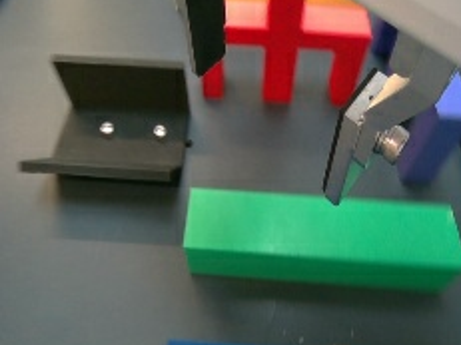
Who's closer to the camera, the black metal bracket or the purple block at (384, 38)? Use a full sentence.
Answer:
In the comparison between the black metal bracket and the purple block at (384, 38), the closer to the camera is the black metal bracket.
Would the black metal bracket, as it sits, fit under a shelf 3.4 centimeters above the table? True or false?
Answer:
false
